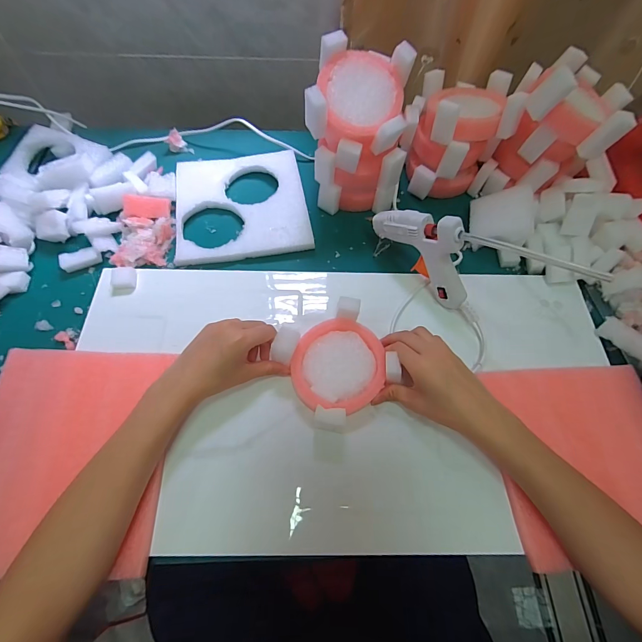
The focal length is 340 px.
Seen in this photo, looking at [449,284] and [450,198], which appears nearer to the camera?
[449,284]

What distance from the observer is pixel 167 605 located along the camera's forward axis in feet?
1.501

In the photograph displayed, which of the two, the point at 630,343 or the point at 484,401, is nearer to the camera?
the point at 484,401

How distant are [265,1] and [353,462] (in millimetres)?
673

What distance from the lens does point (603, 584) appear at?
0.267 metres

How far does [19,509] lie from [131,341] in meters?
0.174

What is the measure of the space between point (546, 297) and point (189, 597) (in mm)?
598

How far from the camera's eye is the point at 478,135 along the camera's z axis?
44.0 centimetres

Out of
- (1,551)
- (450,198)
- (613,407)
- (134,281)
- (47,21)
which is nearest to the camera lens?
(1,551)

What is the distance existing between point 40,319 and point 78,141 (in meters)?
0.282

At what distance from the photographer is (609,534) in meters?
0.269

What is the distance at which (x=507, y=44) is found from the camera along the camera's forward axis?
21.68 inches

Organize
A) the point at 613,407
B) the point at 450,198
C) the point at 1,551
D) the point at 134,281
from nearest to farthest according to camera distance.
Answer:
the point at 1,551 → the point at 613,407 → the point at 134,281 → the point at 450,198

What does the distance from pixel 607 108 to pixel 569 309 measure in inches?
9.31

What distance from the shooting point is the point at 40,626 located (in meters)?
0.233

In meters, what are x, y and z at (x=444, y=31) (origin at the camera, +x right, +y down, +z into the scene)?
(0.195, -0.457, 0.544)

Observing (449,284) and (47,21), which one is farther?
(47,21)

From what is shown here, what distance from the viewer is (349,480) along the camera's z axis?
33.8cm

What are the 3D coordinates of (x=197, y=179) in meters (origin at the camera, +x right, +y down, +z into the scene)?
(-0.178, -0.202, 0.494)

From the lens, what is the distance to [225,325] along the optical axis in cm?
33.0

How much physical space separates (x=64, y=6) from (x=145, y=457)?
719 millimetres

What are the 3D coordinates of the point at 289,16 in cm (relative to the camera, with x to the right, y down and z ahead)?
(-5.1, -49.2, 55.8)

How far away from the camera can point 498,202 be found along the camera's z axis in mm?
463
